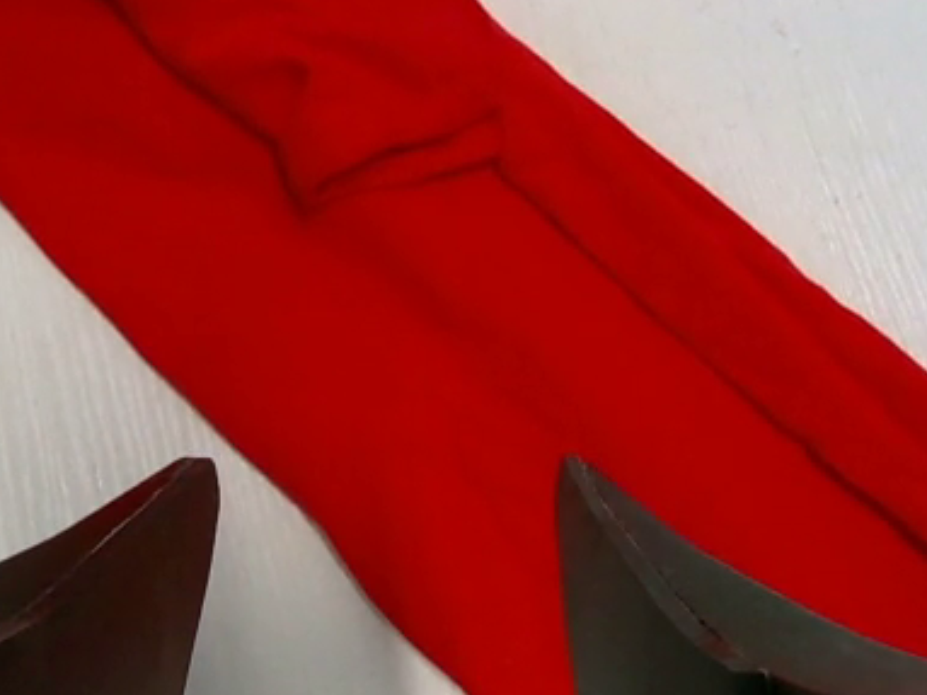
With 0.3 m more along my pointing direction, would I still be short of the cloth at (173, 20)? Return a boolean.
False
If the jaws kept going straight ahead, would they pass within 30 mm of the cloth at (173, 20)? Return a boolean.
False
